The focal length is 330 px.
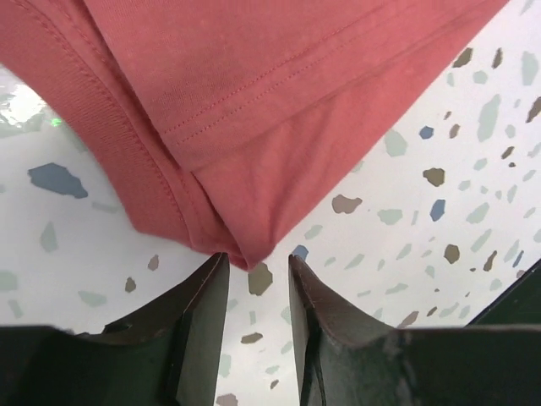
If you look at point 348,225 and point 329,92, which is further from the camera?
point 348,225

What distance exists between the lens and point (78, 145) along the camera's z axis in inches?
5.17

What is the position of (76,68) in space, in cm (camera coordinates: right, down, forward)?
(-7.2, -4.9, 11.7)

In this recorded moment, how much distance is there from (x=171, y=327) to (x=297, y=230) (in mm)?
120

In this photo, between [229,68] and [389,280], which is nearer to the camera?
[229,68]

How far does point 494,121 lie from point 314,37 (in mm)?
135

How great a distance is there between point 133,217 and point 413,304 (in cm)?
21.0

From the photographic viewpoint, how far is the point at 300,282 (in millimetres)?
106

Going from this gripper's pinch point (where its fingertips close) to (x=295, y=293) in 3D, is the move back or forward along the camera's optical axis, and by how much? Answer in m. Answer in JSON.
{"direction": "back", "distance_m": 0.040}

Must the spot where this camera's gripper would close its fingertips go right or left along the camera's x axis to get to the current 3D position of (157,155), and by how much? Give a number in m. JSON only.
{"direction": "left", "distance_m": 0.041}

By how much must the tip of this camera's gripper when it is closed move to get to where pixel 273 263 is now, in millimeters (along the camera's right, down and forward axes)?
(7, 8, 40)

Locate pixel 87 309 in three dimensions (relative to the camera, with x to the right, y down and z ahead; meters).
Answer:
(-0.093, 0.052, 0.161)

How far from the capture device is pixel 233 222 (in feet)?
0.501

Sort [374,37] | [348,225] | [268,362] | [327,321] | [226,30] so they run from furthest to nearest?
[268,362], [348,225], [374,37], [226,30], [327,321]

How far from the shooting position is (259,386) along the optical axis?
0.227 m

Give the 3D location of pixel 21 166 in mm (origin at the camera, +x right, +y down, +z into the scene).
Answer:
(-100, -15, 127)

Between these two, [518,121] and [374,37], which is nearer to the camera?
[374,37]

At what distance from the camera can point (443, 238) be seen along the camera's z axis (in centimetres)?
23.0

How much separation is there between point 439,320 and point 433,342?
27.7 centimetres

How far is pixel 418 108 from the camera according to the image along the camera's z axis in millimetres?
179

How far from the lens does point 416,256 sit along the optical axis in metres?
0.227

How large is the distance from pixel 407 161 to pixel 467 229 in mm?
87

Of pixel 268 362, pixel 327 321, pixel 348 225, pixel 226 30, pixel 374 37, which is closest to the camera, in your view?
pixel 327 321

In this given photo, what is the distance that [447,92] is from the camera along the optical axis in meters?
0.181

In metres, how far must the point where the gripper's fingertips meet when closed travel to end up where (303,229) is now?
0.045

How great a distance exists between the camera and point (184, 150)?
13.6 cm

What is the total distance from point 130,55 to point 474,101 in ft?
0.600
